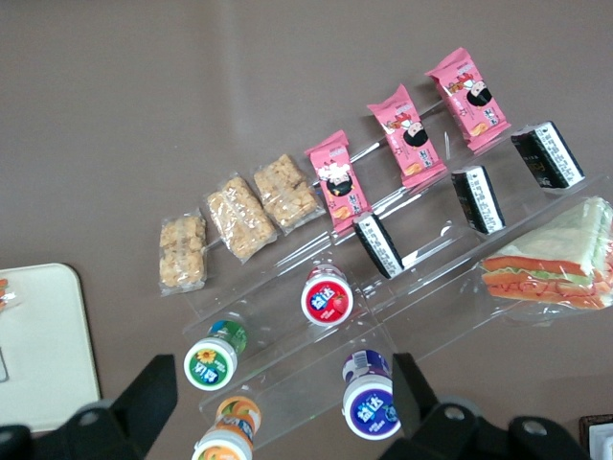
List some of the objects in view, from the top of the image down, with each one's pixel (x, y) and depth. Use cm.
1. pink snack packet: [480, 119]; 46.9 cm
2. pink snack packet: [416, 156]; 47.5 cm
3. pink snack packet: [346, 200]; 48.5 cm
4. wrapped sandwich: [568, 261]; 30.4 cm
5. white plastic tray: [45, 344]; 58.7 cm
6. clear acrylic display stand: [289, 365]; 57.5 cm

